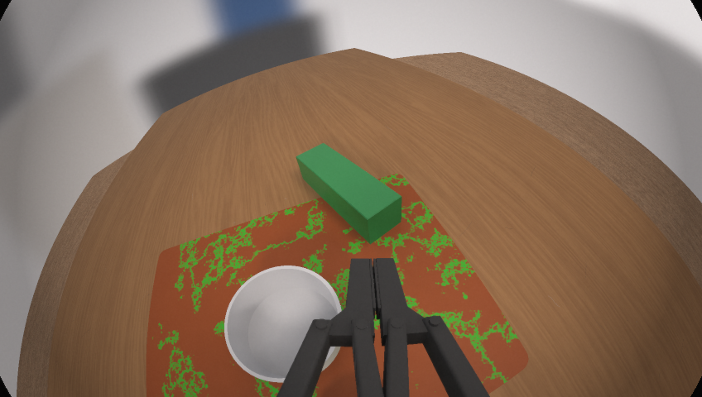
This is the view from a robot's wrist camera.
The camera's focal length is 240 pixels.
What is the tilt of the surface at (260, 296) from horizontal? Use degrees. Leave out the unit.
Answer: 79
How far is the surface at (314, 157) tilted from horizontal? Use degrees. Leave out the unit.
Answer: 0
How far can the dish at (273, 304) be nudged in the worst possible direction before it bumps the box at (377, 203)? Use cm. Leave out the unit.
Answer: 6.5
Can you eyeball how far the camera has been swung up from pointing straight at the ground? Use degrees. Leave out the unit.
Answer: 46
